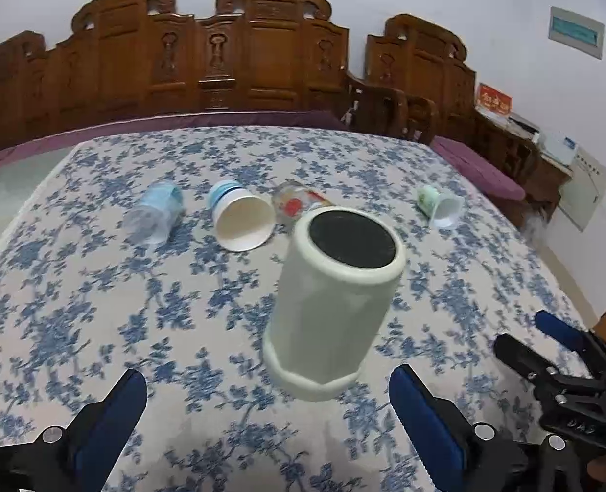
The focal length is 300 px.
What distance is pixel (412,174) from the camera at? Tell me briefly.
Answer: The picture puts pixel (412,174) at a depth of 634 millimeters.
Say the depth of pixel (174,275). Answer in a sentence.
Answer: Relative to the camera, pixel (174,275) sits at a depth of 305 millimeters.
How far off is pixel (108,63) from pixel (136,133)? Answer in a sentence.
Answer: Pixel (108,63) lies at a distance from pixel (136,133) of about 815 millimeters.
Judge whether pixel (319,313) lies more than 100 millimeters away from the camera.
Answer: yes
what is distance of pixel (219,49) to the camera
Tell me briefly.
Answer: In camera coordinates, pixel (219,49) has a depth of 1112 millimeters.
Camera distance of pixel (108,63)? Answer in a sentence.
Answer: Seen from the camera, pixel (108,63) lies at a depth of 988 millimeters.
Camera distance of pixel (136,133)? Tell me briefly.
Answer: Pixel (136,133) is at a depth of 642 millimeters.
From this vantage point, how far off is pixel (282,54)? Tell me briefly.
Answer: The distance between the lens and pixel (282,54) is 1185 millimeters.
